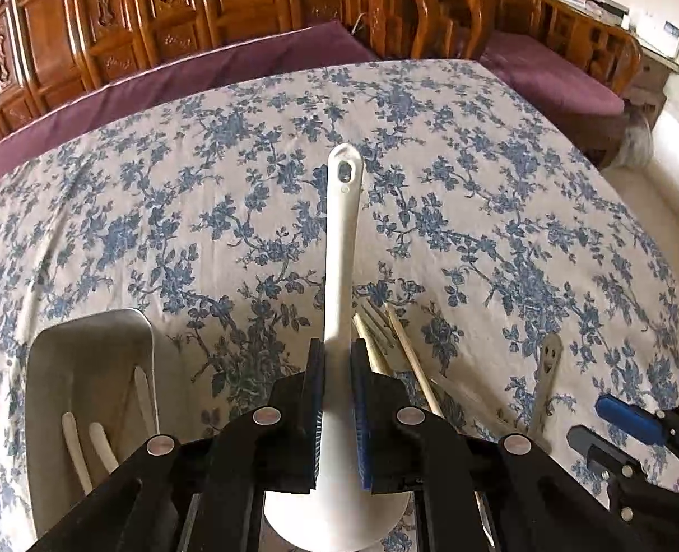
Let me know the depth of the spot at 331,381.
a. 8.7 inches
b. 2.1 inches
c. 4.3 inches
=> c
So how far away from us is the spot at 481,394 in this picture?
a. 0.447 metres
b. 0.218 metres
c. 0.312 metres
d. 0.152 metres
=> b
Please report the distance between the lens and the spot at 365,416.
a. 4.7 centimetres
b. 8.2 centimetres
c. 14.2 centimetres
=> b
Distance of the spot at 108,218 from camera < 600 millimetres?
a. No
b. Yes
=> b
